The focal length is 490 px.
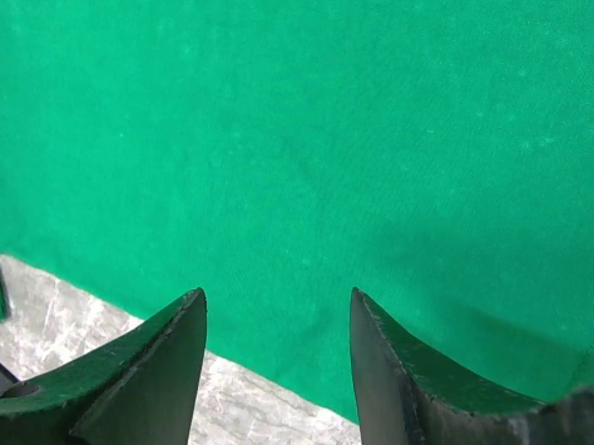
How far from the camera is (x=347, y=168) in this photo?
19.8 centimetres

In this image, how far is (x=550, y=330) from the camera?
0.165 metres

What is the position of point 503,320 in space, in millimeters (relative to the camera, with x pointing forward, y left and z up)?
(173, -73, -35)

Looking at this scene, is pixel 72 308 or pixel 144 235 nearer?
pixel 144 235

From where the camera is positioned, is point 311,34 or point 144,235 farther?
point 144,235

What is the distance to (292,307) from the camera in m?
0.218

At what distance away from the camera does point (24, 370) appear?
342 millimetres

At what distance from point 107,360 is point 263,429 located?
164 mm

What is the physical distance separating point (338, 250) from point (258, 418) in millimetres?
96

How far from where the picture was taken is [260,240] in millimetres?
224

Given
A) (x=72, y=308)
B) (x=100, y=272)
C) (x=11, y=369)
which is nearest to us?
(x=100, y=272)

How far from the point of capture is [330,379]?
212 millimetres

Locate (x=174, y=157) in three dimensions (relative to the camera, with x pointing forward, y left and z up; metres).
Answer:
(0.245, 0.060, 0.032)

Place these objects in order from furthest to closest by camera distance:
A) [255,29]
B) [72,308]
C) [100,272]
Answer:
[72,308] → [100,272] → [255,29]

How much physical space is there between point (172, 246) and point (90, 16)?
131 millimetres

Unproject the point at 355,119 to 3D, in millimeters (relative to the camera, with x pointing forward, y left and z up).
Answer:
(194, -23, 40)

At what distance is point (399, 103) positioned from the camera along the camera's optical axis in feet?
0.605

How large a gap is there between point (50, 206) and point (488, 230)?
255 millimetres

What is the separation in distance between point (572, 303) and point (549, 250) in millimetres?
19

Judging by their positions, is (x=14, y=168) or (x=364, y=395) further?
(x=14, y=168)

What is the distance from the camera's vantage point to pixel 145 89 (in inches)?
9.84

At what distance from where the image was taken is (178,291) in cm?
25.4

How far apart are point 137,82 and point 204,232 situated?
0.086 m
